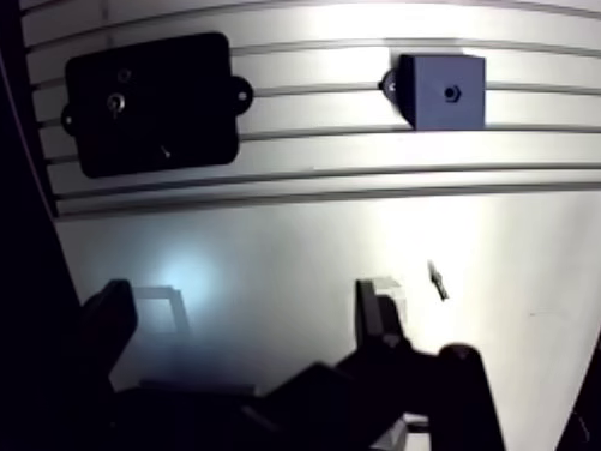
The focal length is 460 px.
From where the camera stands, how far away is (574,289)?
0.58 m

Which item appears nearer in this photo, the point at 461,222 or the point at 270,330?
the point at 461,222

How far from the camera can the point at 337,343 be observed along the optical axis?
614 mm

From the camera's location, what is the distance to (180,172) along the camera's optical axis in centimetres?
53.6

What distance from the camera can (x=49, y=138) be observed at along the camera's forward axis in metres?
0.52

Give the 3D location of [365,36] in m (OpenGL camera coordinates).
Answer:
(0.069, 0.206, -0.467)

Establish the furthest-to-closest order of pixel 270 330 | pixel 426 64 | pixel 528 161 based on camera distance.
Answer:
1. pixel 270 330
2. pixel 528 161
3. pixel 426 64

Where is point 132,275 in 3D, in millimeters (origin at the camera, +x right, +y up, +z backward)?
(-224, -65, -583)

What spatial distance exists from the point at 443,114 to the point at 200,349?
448mm

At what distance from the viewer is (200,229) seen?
0.55m

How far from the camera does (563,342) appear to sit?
2.019ft

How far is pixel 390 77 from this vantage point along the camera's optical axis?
1.561 feet

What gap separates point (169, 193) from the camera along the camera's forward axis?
549 mm

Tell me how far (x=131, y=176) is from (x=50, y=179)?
0.403ft

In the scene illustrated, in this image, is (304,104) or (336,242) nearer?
(304,104)

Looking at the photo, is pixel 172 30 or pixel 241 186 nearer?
pixel 172 30

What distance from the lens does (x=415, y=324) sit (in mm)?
602

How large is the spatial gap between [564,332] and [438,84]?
44.7cm

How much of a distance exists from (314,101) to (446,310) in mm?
324

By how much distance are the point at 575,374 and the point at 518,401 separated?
0.11m

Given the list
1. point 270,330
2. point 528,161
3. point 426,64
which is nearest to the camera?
point 426,64

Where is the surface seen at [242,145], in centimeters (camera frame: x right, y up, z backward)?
(-6.6, 9.2, -52.3)

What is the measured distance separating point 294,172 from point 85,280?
325 mm
